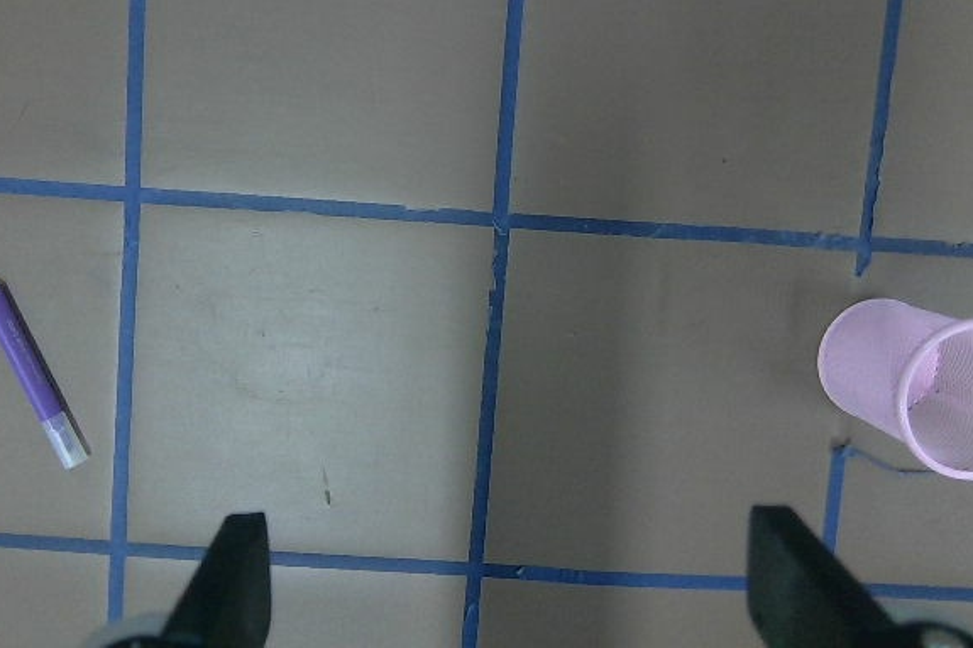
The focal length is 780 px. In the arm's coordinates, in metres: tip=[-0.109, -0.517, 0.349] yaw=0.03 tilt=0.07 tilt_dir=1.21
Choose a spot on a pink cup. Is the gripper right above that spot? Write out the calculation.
Pink cup: pixel (899, 364)
Spot straight below the gripper: (451, 307)
Offset right in the image ≈ 0.245 m
Offset up in the image ≈ -0.026 m
Image right, in the arm's axes = (cos(yaw), sin(yaw)) = (cos(0.03), sin(0.03)) = (1.000, 0.030)
Image up, in the arm's axes = (-sin(yaw), cos(yaw)) = (-0.030, 1.000)
Move = offset right · image right + offset up · image up = 0.245 · (1.000, 0.030) + (-0.026) · (-0.030, 1.000) = (0.246, -0.019) m
Target = tip + move = (-0.109, -0.517) + (0.246, -0.019) = (0.137, -0.536) m
Length of the move = √(0.246² + (-0.019)²) = 0.247 m
Lined up (within 0.02 m)? 0.247 ≥ 0.02, so no
